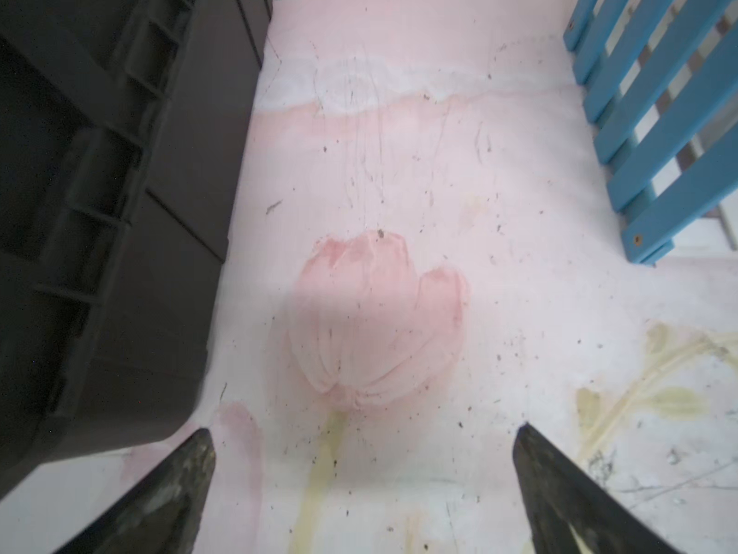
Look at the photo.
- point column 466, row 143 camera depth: 23.4 centimetres
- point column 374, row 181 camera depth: 22.8 centimetres
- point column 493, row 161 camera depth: 22.6 centimetres
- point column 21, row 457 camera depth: 8.1 centimetres
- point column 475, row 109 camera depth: 24.6 centimetres
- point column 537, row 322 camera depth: 18.1 centimetres
